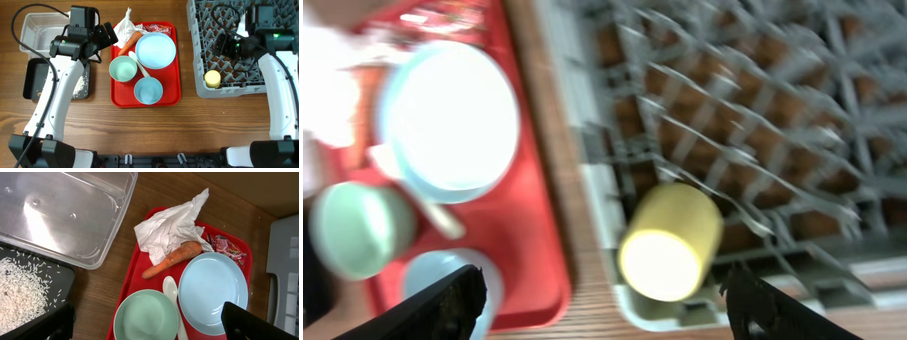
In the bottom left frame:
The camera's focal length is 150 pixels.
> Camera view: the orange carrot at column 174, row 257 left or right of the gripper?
The answer is right.
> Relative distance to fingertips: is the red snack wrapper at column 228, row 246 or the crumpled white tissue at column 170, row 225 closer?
That would be the crumpled white tissue.
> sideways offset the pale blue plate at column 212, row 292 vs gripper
0.15 m to the right, roughly.
